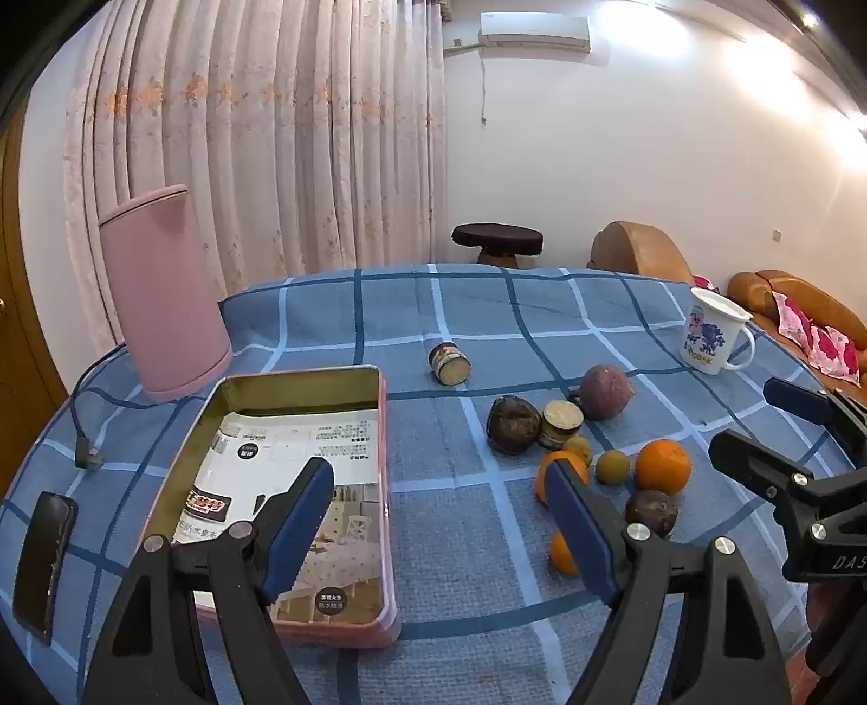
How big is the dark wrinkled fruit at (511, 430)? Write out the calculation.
Physical size ≈ 4.2 cm
Edges: (505, 452), (521, 398)
Size in pixels = √((521 - 505)² + (452 - 398)²) = 56 px
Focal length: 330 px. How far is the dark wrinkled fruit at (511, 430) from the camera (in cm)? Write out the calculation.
Distance from the camera = focal length · physical size / size in pixels = 330 · 4.2 / 56 = 24.8 cm
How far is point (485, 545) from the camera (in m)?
0.18
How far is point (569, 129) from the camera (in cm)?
185.3
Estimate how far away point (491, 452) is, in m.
0.25
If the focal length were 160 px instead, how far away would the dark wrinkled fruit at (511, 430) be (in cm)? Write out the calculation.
Distance from the camera = focal length · physical size / size in pixels = 160 · 4.2 / 56 = 12.0 cm
